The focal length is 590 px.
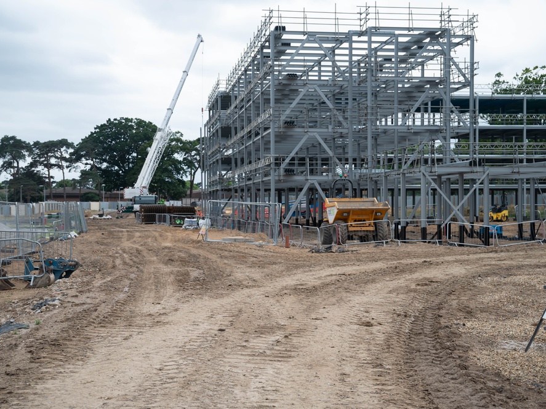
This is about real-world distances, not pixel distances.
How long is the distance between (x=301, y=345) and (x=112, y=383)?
2.70 m

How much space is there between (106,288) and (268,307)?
4.70 meters

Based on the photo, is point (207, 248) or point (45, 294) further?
point (207, 248)

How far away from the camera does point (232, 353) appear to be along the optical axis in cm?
778

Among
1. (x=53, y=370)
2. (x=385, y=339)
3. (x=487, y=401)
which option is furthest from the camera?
(x=385, y=339)

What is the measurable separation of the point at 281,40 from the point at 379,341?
26.8m

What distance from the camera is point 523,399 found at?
5958 mm

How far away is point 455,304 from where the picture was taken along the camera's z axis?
11054 millimetres

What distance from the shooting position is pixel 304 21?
3241 centimetres

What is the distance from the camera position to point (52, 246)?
68.1 ft

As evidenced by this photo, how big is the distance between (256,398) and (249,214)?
38345mm

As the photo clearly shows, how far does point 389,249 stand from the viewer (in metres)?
22.1

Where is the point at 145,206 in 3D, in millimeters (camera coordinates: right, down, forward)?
(-10606, 205, 49434)

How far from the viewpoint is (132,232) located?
36869 millimetres

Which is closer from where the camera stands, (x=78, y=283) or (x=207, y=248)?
(x=78, y=283)

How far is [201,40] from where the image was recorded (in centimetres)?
6996

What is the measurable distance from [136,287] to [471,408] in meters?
9.72

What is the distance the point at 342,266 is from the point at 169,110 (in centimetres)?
5190

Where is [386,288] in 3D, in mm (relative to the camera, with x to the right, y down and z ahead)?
(2520, 1862, 13116)

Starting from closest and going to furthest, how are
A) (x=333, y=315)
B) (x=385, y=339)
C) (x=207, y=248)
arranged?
(x=385, y=339) → (x=333, y=315) → (x=207, y=248)

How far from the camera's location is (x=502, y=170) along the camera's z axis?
23661mm

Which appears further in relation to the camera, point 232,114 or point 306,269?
point 232,114

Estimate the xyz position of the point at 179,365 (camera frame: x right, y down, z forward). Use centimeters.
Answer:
(-114, 197, 725)
